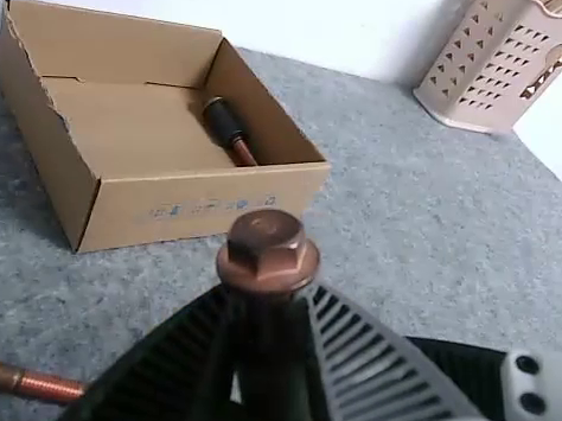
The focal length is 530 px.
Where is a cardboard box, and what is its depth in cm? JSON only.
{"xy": [178, 203], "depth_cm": 27.3}
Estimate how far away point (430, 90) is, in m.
0.634
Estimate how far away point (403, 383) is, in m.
0.086
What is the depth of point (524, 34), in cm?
56.5
